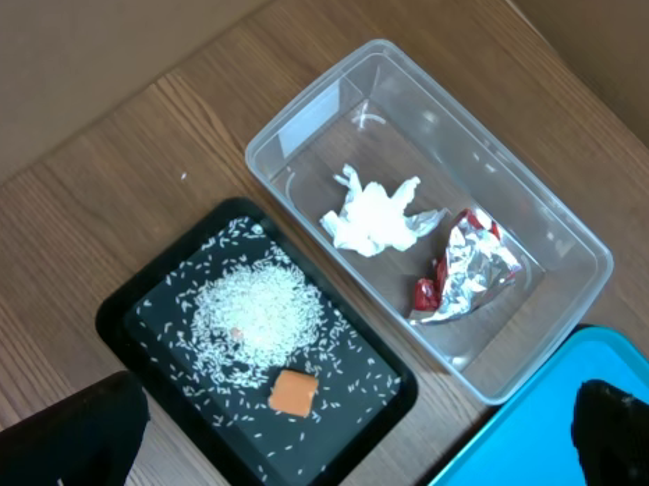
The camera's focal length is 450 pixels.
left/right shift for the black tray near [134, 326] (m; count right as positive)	-0.225
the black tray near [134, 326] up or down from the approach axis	down
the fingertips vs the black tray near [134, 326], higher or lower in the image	lower
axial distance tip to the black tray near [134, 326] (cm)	29.2
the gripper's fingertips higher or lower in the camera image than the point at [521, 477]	higher
